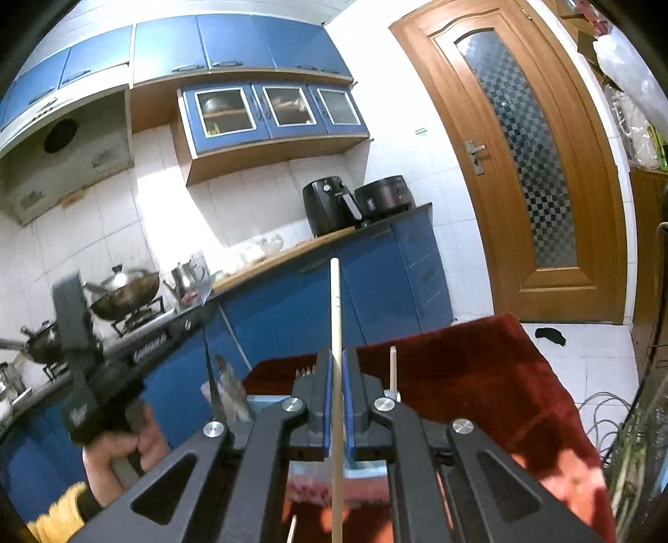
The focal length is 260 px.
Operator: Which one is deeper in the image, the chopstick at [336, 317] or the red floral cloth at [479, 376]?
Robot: the red floral cloth
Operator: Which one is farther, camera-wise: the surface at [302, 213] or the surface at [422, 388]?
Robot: the surface at [302, 213]
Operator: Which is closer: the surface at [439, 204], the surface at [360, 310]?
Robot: the surface at [360, 310]
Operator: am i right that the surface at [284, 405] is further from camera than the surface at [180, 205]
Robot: no
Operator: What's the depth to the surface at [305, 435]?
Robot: roughly 6.9 cm
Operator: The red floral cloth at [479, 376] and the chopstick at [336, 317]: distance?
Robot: roughly 27.0 cm
